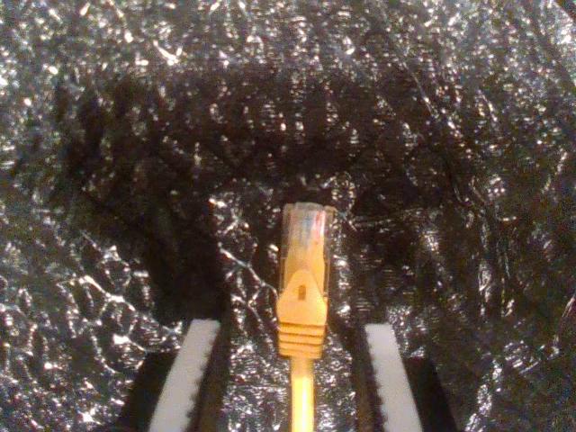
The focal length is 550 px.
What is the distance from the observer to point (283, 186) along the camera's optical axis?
131 mm

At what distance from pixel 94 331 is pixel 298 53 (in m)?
0.09

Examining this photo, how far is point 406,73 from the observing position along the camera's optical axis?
0.12 meters

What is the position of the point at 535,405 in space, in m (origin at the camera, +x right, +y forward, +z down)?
(0.077, 0.178, 0.062)

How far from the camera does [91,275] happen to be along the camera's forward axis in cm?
13.3

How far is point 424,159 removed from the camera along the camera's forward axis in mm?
133

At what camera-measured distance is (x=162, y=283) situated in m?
0.14

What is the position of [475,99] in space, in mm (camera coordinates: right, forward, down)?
(43, 130, -27)

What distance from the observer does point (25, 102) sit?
116 millimetres

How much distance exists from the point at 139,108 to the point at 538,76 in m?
0.09

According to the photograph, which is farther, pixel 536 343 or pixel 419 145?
pixel 536 343

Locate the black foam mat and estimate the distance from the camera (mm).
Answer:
[109,180], 125 mm

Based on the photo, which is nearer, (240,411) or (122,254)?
(122,254)

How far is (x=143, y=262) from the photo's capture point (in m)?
0.13

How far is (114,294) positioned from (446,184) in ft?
0.28

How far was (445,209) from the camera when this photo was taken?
0.458 feet

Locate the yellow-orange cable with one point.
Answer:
(301,396)

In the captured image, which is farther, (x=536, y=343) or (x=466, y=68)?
(x=536, y=343)

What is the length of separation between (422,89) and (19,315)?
0.11 m
